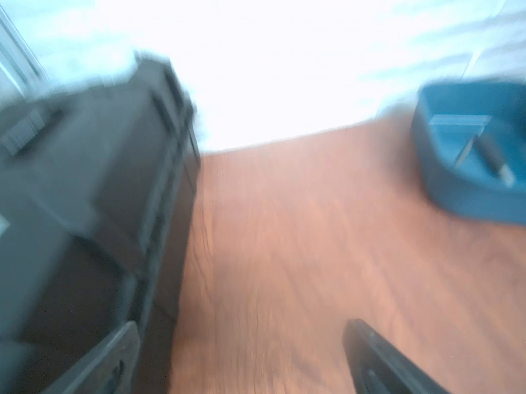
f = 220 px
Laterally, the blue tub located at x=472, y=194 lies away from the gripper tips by 9.8 in right.
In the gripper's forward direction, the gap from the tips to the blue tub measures 6.1 in.
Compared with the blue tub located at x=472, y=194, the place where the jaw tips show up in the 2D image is lower.
